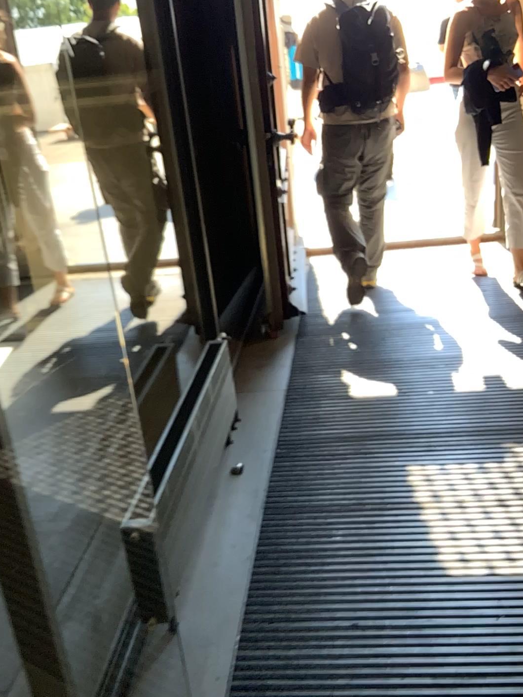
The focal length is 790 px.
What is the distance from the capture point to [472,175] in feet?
13.8

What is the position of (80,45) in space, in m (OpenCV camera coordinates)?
(-0.82, -1.37, 3.59)

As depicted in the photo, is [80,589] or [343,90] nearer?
[80,589]

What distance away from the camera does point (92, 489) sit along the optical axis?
2.84 meters

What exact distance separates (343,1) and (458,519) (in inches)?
106

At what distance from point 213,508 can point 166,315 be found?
1.69 m

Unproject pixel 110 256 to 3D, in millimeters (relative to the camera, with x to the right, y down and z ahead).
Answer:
(-767, -466, 4034)

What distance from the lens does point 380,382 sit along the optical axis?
333cm

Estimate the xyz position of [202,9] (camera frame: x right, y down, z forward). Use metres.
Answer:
(-0.31, -1.80, 4.17)

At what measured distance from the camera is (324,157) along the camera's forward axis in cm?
409

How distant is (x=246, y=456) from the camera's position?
2.87 meters

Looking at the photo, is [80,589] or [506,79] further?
[506,79]

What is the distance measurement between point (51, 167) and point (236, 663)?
2683 millimetres

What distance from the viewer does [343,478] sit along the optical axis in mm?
2699

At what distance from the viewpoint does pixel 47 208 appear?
12.9ft

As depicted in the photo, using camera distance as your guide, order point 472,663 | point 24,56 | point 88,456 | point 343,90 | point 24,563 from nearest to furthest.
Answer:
point 24,563
point 472,663
point 88,456
point 24,56
point 343,90

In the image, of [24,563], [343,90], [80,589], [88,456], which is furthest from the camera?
[343,90]

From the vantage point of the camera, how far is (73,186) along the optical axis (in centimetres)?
388

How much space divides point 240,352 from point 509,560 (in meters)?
1.87

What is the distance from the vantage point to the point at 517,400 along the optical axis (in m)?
3.05

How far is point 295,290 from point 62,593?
7.36ft

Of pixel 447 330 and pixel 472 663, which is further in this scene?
pixel 447 330

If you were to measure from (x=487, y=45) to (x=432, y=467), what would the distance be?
7.79 ft
